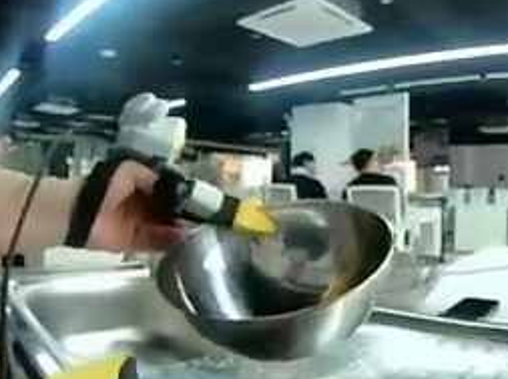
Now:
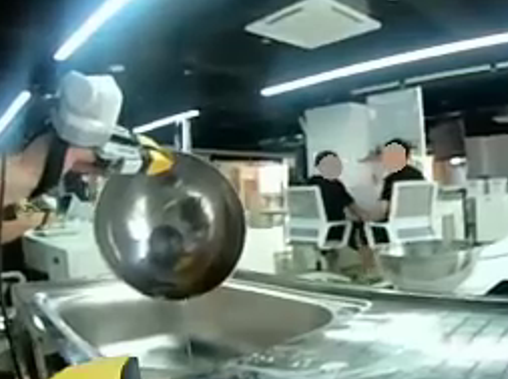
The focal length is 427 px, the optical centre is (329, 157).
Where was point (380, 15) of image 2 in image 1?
[372, 18]
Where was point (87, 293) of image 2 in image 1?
[56, 283]
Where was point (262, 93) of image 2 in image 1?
[249, 87]
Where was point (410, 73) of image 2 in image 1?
[399, 78]
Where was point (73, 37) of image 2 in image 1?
[65, 19]
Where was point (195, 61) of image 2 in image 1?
[185, 51]
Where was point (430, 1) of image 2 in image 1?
[423, 8]
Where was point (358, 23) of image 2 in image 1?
[349, 24]
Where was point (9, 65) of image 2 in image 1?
[0, 42]
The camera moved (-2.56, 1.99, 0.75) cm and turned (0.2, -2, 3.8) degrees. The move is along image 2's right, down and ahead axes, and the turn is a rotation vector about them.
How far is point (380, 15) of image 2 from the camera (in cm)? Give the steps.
Match in image 1: (372, 18)
Lens distortion: too large to triangulate
Estimated depth ≈ 380.4 cm
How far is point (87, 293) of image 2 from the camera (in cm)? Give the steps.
Match in image 1: (56, 283)
Lens distortion: too large to triangulate
Estimated depth ≈ 64.8 cm
